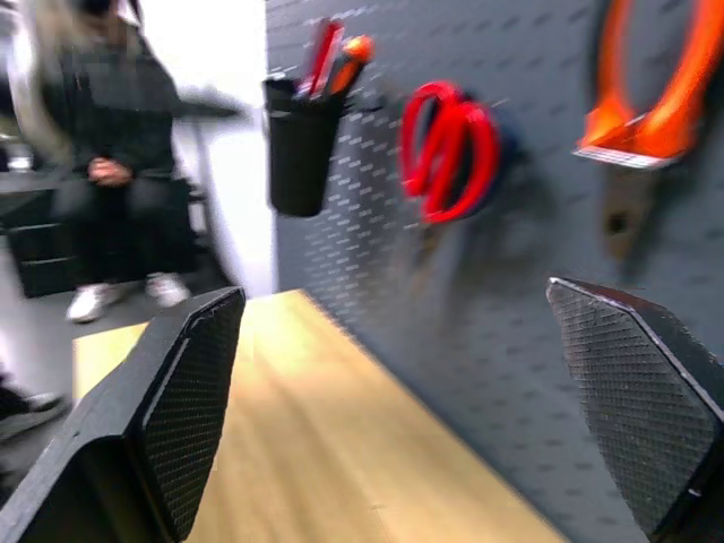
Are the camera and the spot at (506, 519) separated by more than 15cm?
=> Yes.
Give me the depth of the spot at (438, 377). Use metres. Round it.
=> 0.42m.
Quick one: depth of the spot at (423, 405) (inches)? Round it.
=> 18in.
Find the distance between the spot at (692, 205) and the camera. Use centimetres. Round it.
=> 21cm.
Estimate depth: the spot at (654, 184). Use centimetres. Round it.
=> 22cm.
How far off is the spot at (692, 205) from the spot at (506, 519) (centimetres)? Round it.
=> 25cm.
